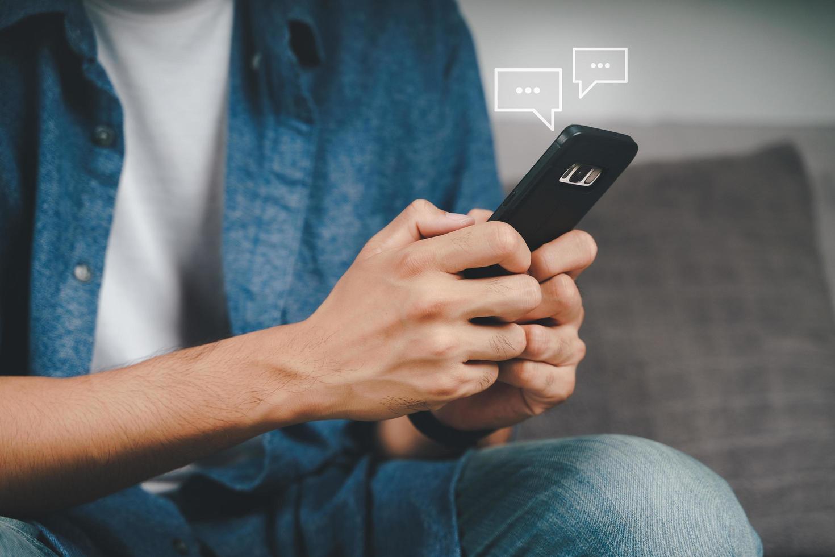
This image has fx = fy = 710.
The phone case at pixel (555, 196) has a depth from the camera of 0.360m.
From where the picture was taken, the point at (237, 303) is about 0.518m away.
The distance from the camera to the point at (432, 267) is 0.352m.
